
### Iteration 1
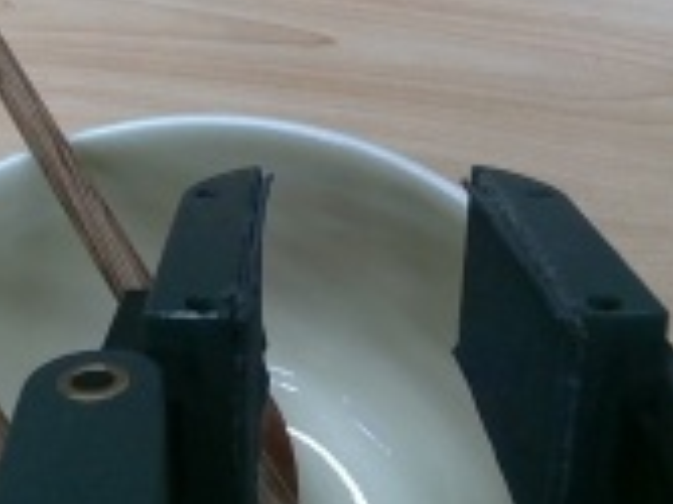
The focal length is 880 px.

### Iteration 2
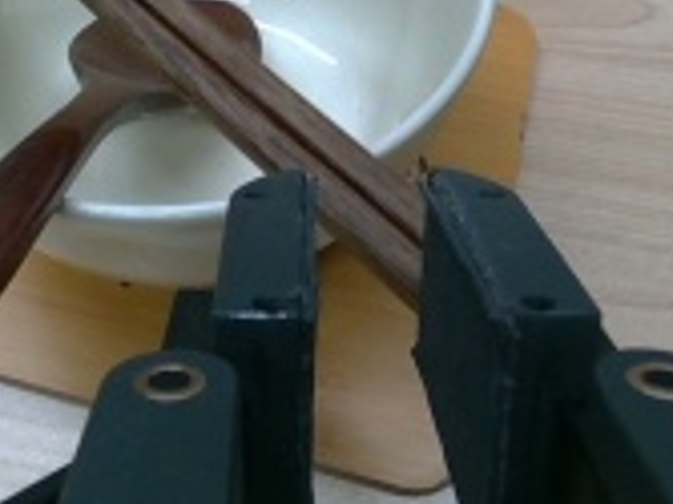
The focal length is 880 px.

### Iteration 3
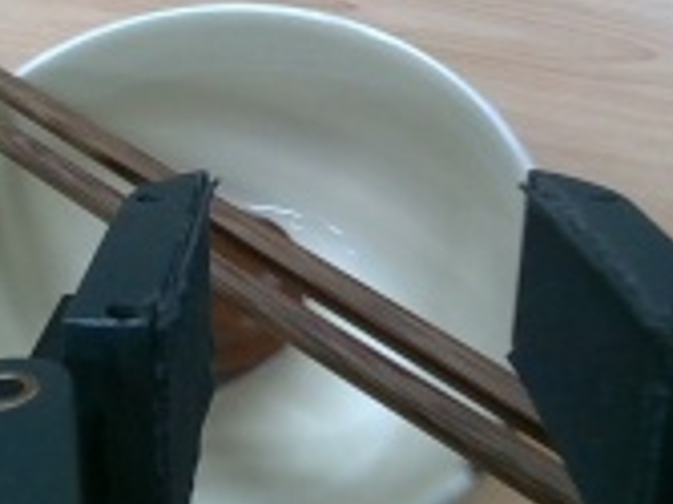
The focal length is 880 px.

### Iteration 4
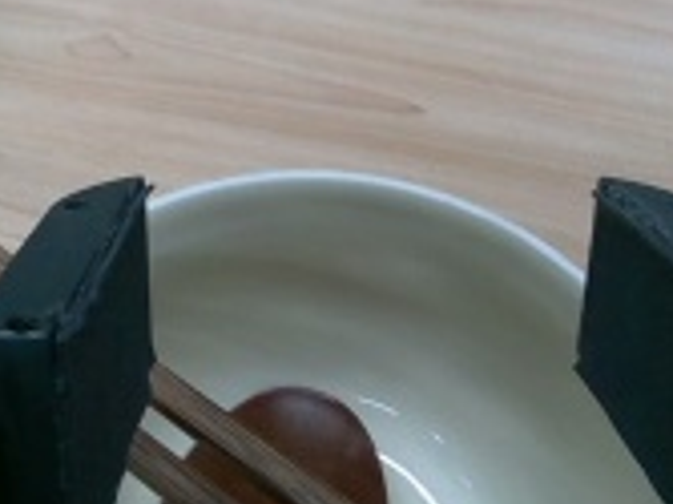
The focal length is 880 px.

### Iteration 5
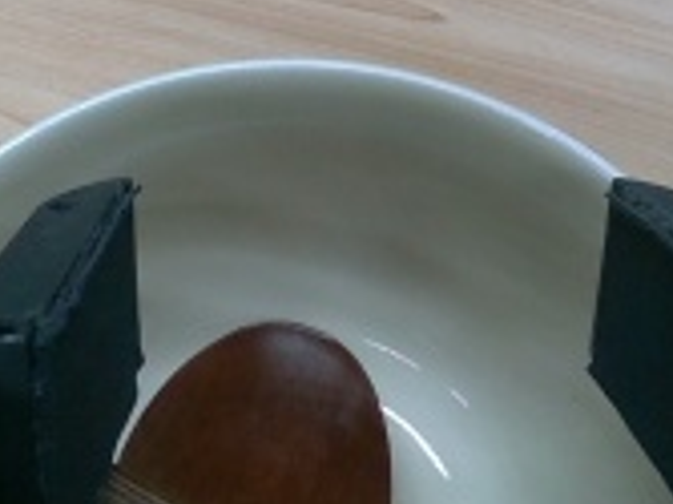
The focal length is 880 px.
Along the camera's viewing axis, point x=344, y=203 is 14.3 cm out.
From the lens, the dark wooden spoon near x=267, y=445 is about 13.9 cm away.
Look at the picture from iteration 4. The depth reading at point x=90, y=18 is 27.6 cm.
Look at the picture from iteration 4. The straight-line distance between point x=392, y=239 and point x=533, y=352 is 3.3 cm.
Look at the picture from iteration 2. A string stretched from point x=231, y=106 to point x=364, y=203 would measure 2.6 cm.
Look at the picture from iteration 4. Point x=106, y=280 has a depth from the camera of 8.1 cm.
